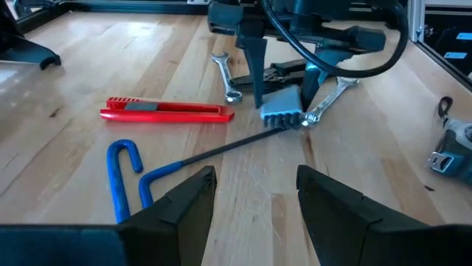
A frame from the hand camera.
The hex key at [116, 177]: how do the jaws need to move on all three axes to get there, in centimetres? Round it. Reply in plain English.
Estimate: 12 cm to the left, 5 cm down and 8 cm forward.
